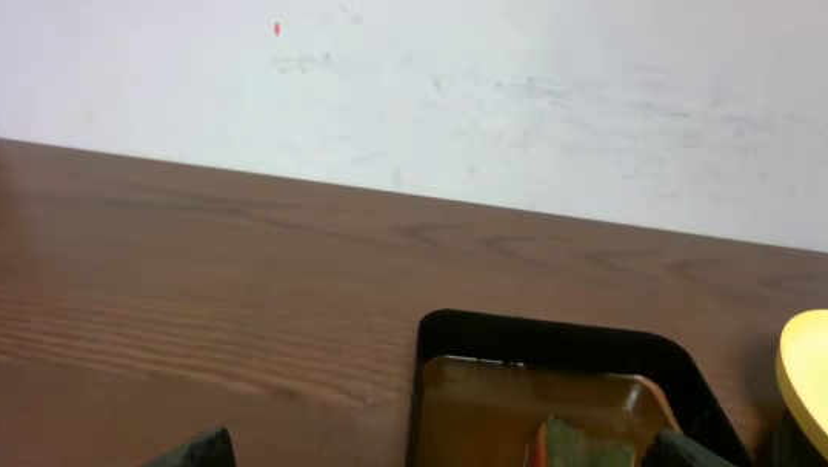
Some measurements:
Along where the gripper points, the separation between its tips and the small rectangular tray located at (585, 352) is 22 cm.
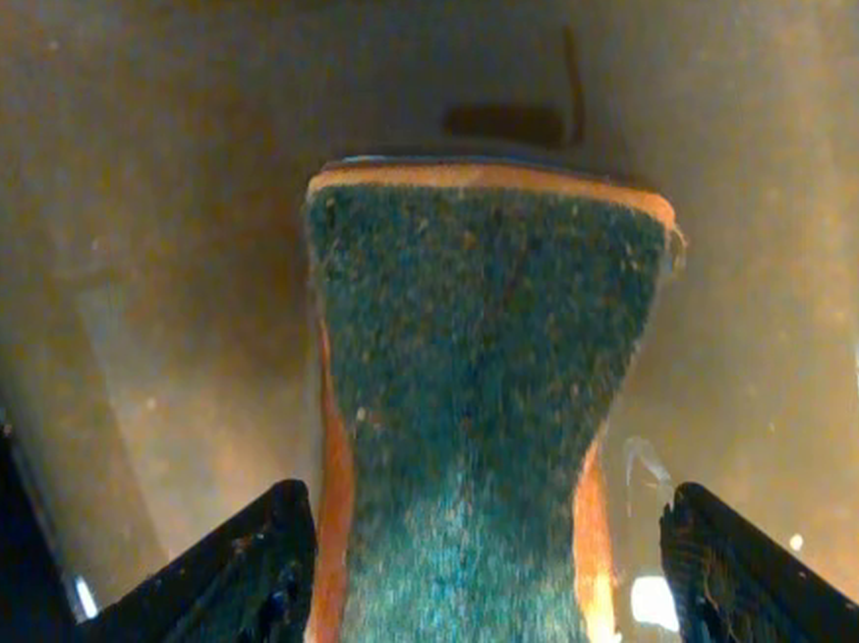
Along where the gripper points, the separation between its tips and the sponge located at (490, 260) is 1 cm.
